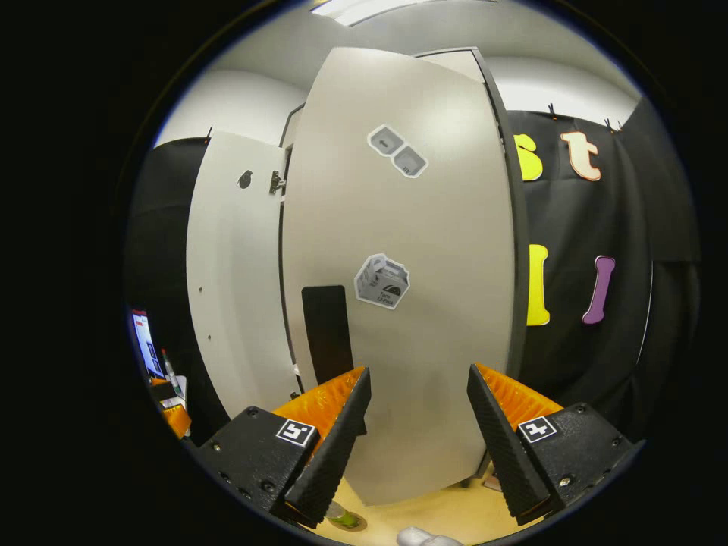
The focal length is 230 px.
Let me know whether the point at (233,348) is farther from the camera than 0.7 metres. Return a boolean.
false
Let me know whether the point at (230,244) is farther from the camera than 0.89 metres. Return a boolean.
false
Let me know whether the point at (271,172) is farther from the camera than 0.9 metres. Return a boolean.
false
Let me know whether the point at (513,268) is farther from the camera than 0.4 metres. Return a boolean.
false
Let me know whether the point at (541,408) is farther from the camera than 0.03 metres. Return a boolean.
true
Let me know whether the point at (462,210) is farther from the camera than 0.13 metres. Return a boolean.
true
